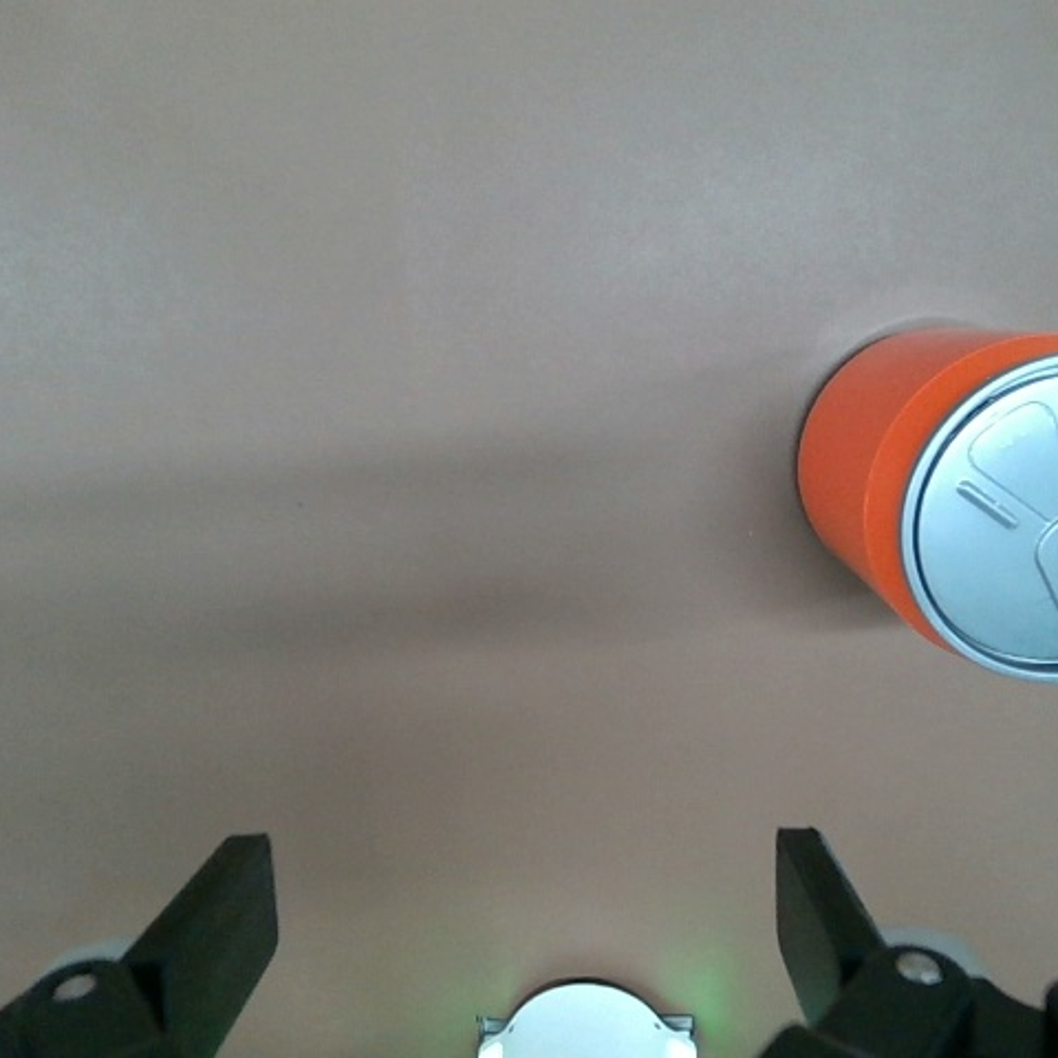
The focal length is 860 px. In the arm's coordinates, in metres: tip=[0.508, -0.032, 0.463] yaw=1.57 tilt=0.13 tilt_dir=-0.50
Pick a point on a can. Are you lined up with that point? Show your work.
Can: pixel (1034, 494)
Spot straight below the gripper: (602, 467)
Error right in the image ≈ 0.213 m
Error up in the image ≈ 0.018 m (measured in the arm's xy plane; from this camera angle, the point appears below the landing spot)
Image right, in the arm's axes = (cos(yaw), sin(yaw)) = (cos(1.57), sin(1.57)) = (0.001, 1.000)
Image up, in the arm's axes = (-sin(yaw), cos(yaw)) = (-1.000, 0.001)
Move = error right × image right + error up × image up = 0.213 × (0.001, 1.000) + 0.018 × (-1.000, 0.001) = (-0.018, 0.213) m
Goal = tip + move = (0.508, -0.032) + (-0.018, 0.213) = (0.490, 0.181) m
Distance to move = √((-0.018)² + 0.213²) = 0.214 m
Lined up (within 0.02 m)? 0.214 ≥ 0.02, so no
